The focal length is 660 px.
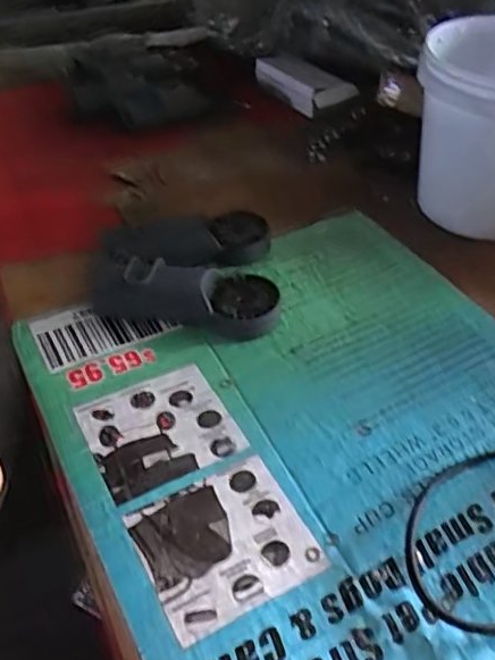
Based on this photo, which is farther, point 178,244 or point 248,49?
point 248,49

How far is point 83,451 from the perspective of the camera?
19.45 inches

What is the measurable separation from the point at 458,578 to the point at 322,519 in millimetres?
94

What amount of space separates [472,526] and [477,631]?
0.073 m

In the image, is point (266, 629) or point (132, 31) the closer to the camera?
point (266, 629)

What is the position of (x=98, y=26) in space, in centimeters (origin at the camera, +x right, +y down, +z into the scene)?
(-24.3, -49.6, 107.2)

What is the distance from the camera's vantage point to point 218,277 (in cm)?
60.2

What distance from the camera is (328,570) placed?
16.72 inches

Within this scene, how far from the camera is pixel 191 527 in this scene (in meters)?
0.447

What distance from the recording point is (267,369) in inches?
21.74

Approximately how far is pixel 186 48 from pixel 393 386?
74.6cm

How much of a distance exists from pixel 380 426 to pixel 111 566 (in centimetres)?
21.4

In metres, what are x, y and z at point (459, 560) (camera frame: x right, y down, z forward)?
(0.138, 0.150, 0.424)

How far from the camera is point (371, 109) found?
88.3 centimetres

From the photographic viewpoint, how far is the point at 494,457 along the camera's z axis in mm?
475

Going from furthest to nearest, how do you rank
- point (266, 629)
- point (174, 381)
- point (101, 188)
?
point (101, 188) → point (174, 381) → point (266, 629)

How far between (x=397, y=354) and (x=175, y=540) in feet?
0.797

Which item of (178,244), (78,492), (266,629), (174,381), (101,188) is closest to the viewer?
(266,629)

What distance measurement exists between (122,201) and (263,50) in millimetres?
411

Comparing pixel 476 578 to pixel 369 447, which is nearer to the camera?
pixel 476 578

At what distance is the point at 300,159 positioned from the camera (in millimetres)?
816

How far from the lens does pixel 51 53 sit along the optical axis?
0.960 m

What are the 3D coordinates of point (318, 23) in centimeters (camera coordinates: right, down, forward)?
(10.6, -45.9, 95.9)
